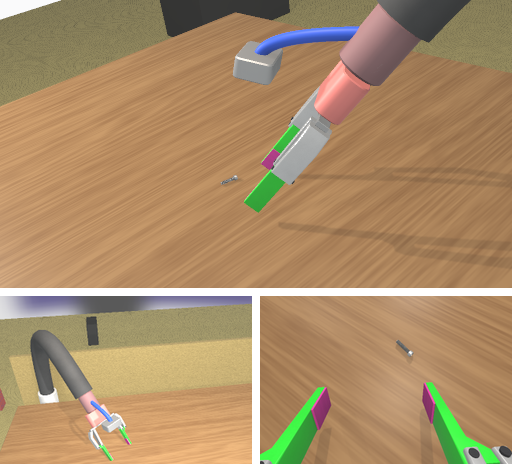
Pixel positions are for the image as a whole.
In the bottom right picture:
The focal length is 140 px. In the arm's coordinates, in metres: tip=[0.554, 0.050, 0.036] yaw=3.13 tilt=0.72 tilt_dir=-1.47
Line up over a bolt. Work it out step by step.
Bolt: at (405, 349)
Where the gripper would land if lowered vertically: (379, 395)
Error right in the picture ≈ 0.028 m
Error up in the picture ≈ 0.044 m
Picture right, in the arm's axes = (cos(yaw), sin(yaw)) = (cos(3.13), sin(3.13)) = (-1.000, 0.012)
Picture up, in the arm's axes = (-sin(yaw), cos(yaw)) = (-0.012, -1.000)
Move = error right × picture right + error up × picture up = 0.028 × (-1.000, 0.012) + 0.044 × (-0.012, -1.000) = (-0.029, -0.044) m
Target = tip + move = (0.554, 0.050) + (-0.029, -0.044) = (0.525, 0.006) m
Distance to move = √((-0.029)² + (-0.044)²) = 0.053 m
Lined up to begin with (within 0.02 m)? 0.053 ≥ 0.02, so no
